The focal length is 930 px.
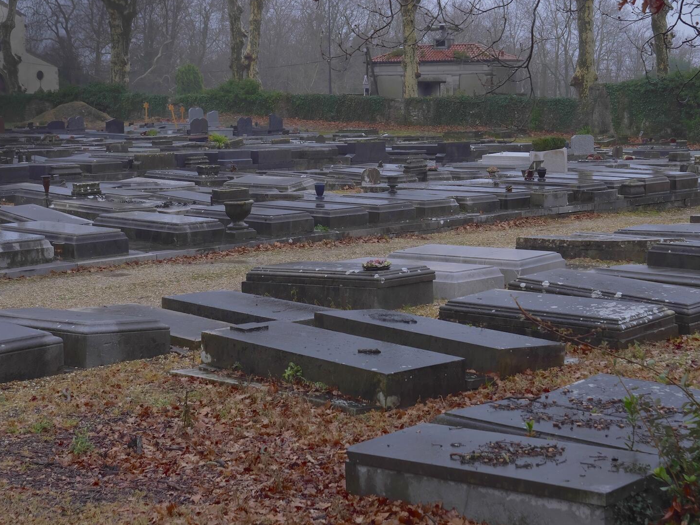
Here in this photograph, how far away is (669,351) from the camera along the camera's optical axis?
6.13 meters

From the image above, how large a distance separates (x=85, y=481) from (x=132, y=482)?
0.68 feet

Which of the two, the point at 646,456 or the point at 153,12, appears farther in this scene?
the point at 153,12

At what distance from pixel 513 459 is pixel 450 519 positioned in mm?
321

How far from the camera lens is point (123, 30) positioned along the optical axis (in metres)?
48.8

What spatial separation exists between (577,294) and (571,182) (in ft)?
33.8

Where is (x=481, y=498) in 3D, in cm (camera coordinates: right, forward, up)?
(48, 340, -86)

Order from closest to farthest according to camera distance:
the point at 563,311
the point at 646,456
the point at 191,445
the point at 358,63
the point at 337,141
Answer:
the point at 646,456, the point at 191,445, the point at 563,311, the point at 337,141, the point at 358,63

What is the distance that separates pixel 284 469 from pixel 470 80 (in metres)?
54.1

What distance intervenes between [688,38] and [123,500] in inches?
139

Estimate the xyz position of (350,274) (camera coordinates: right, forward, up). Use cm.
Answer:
(0, 784, -10)

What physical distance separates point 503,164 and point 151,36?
167 feet

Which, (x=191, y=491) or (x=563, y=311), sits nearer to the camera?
(x=191, y=491)

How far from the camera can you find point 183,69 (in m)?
56.5

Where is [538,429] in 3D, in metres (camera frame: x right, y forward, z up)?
(0.79, 3.90, -0.70)

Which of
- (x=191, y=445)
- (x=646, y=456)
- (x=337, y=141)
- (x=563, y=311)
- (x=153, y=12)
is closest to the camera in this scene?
(x=646, y=456)

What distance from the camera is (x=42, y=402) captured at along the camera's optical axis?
536 cm

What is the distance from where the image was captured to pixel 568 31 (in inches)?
2551

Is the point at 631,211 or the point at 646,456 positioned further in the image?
the point at 631,211

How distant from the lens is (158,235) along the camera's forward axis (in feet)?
39.2

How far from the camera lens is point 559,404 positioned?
4.29 meters

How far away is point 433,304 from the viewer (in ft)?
26.6

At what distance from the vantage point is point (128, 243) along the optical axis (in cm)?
1140
